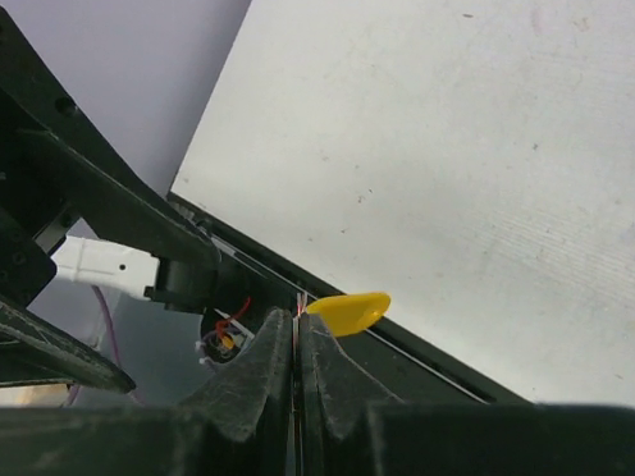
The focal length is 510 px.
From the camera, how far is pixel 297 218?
66.1cm

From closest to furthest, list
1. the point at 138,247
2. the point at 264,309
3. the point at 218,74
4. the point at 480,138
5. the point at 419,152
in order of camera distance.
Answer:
the point at 138,247, the point at 480,138, the point at 419,152, the point at 264,309, the point at 218,74

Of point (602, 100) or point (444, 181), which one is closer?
point (602, 100)

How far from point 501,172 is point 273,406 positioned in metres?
0.483

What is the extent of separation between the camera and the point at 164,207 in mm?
191

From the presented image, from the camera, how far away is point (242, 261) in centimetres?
70.2

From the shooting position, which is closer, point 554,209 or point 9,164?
point 9,164

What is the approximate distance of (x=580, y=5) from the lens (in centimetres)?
50.6

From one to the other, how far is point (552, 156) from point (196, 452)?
0.516 meters

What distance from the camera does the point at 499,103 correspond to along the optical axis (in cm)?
53.2

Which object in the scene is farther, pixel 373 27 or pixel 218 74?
pixel 218 74

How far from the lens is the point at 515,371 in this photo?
0.462 m

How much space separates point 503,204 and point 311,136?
0.916 feet

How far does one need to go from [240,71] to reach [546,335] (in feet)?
1.948

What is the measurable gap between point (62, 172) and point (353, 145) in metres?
0.469

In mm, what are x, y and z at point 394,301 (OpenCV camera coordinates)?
(84, 69, 551)

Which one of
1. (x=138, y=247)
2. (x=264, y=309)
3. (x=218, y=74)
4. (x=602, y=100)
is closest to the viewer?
(x=138, y=247)

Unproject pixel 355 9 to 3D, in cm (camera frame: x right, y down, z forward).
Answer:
(5.0, -30.5, 68.4)

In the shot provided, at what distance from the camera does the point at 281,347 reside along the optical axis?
11.1cm

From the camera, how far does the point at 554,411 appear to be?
3.4 centimetres

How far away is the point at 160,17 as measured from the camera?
774 mm

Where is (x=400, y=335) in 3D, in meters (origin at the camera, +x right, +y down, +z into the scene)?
(0.089, 0.105, 0.540)

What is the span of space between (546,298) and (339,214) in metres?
0.257
